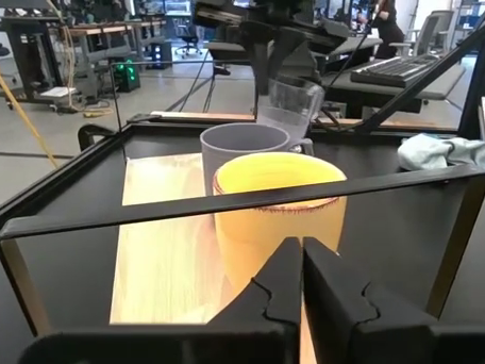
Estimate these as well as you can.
**Which way should the end effector shift to line up with the blue-grey mug at (x=235, y=139), left or right?**
left

**How far does the hand need to go straight ahead to be even with the blue-grey mug at (x=235, y=139)? Answer in centimetres. Leave out the unit.**
27.9

